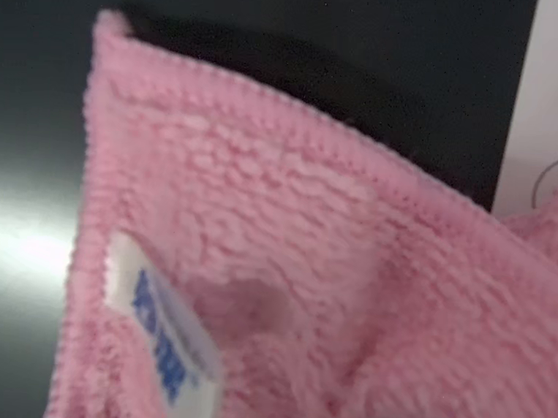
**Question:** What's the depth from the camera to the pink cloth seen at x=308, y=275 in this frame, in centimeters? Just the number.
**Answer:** 8.4

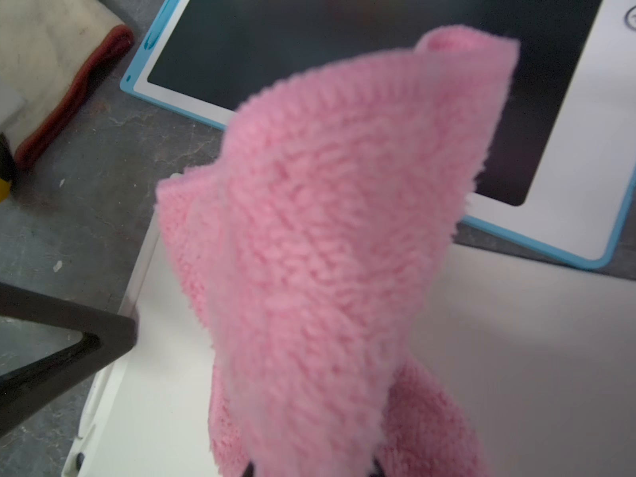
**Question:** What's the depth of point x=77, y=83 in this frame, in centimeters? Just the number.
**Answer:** 19.7

